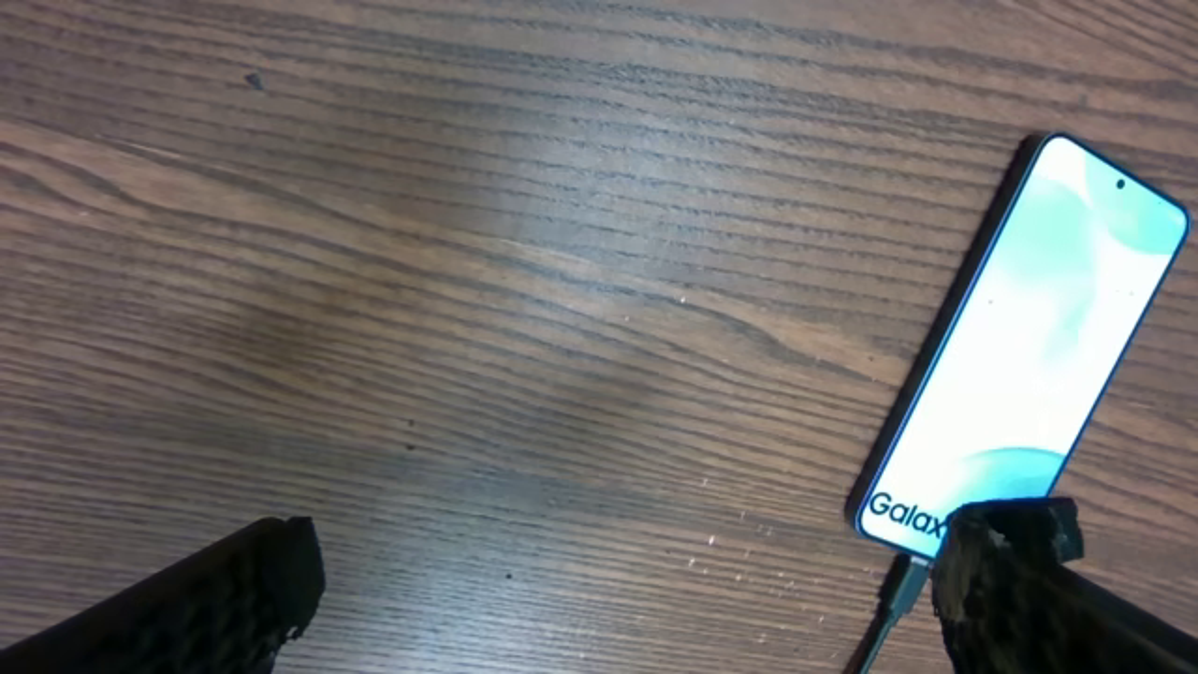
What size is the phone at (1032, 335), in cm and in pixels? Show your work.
Real size ≈ 15.7 cm
Opposite edges: (922, 556), (1117, 166)
Size in pixels = √((1117 - 922)² + (556 - 166)²) = 436 px
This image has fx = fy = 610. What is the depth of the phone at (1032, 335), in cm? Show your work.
Distance from the camera = focal length · real size / size in pixels = 610 · 15.7 / 436 = 22.0 cm
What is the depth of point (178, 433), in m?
0.180
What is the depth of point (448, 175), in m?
0.181
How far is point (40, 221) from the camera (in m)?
0.164
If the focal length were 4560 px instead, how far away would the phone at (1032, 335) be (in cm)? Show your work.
Distance from the camera = focal length · real size / size in pixels = 4560 · 15.7 / 436 = 164.2 cm
